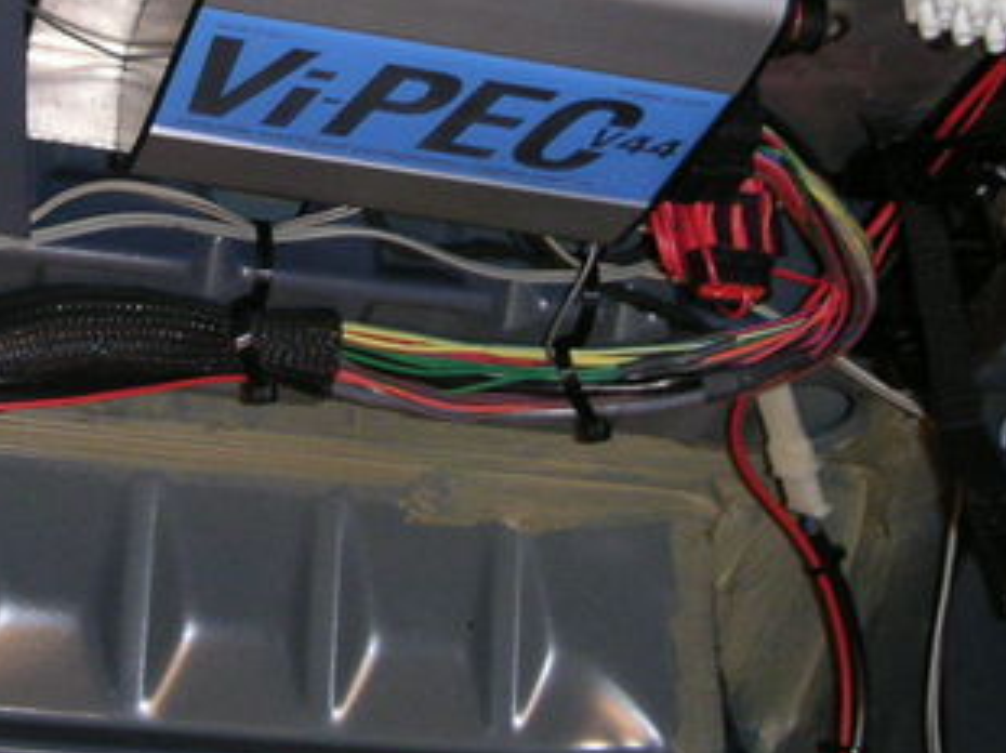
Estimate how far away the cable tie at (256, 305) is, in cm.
61.0
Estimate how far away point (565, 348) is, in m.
0.593
